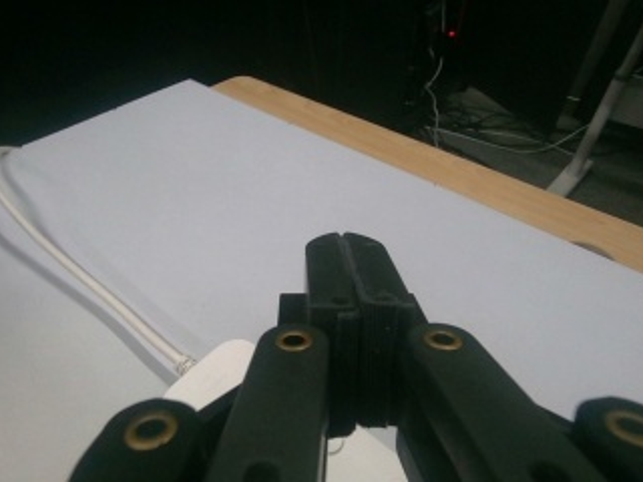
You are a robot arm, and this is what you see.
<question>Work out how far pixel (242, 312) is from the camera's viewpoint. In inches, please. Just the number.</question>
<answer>12.9</answer>
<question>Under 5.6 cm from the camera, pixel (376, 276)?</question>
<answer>no</answer>
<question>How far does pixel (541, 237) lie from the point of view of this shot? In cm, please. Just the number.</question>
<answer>41.1</answer>
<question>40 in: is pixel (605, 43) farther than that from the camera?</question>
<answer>yes</answer>
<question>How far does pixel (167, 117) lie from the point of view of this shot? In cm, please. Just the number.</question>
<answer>54.8</answer>
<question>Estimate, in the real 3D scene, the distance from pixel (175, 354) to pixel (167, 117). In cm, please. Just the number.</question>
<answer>37.4</answer>
